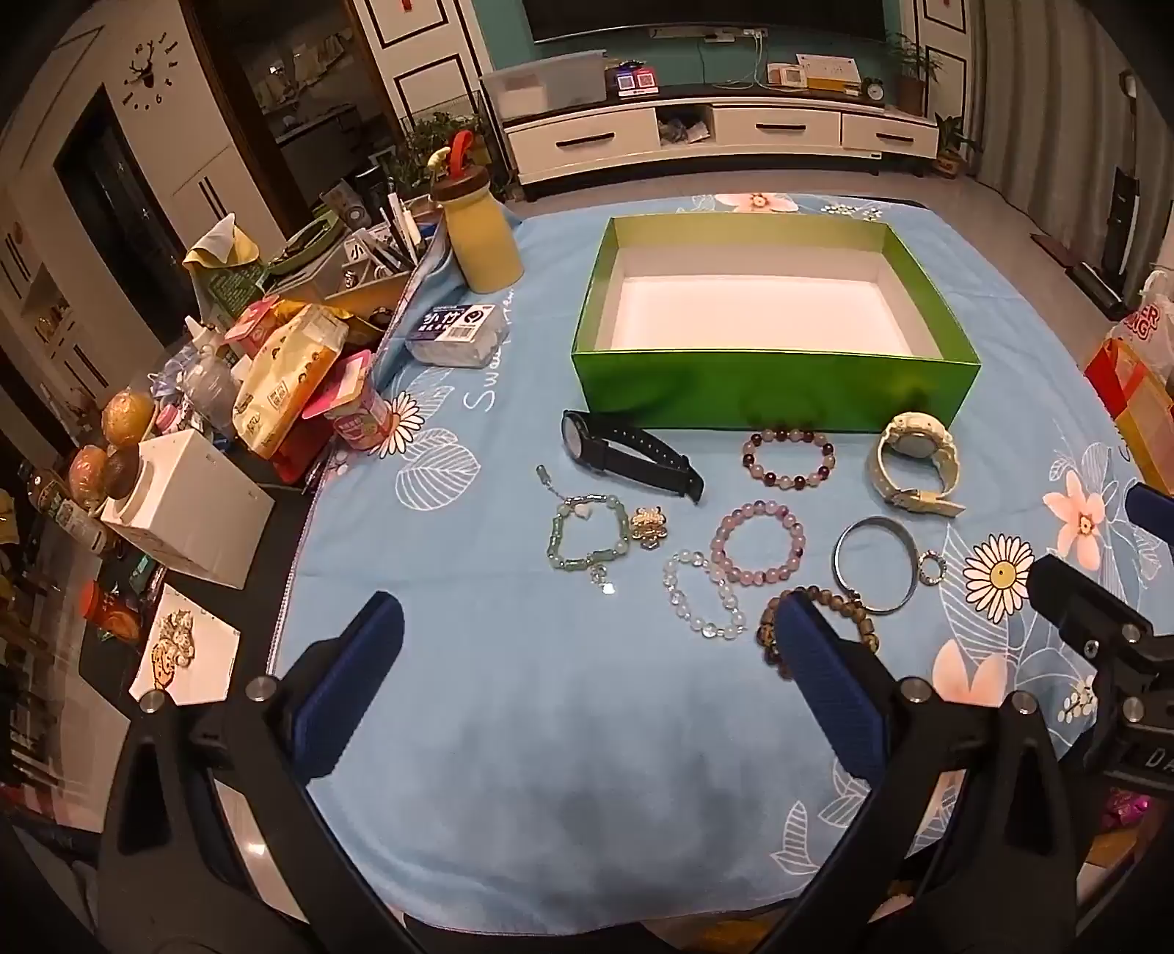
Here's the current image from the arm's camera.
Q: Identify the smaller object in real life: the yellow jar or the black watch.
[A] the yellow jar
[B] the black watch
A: [B] the black watch
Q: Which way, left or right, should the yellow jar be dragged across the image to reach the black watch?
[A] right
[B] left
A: [A] right
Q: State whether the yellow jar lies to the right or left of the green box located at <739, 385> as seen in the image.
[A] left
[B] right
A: [A] left
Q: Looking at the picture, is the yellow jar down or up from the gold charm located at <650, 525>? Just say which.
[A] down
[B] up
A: [B] up
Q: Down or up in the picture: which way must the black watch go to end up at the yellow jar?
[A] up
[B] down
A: [A] up
